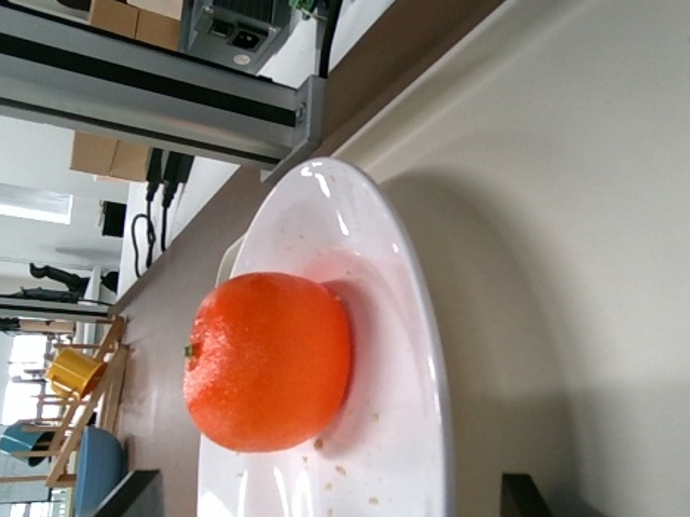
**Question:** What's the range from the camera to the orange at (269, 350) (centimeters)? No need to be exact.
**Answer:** 20 centimeters.

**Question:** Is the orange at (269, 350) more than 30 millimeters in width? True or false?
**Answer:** True.

